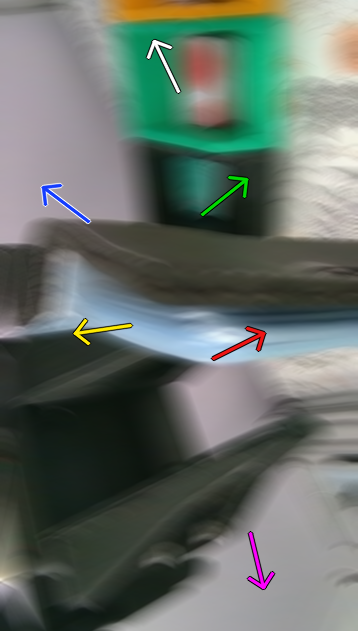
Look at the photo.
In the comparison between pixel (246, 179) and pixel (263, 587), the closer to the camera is pixel (246, 179).
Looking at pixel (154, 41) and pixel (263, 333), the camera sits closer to pixel (263, 333).
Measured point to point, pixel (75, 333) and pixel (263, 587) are 0.683 metres apart.
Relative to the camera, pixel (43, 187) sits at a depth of 0.681 metres.
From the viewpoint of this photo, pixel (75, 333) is 0.147 metres away.
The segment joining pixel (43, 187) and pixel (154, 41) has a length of 0.246 metres.
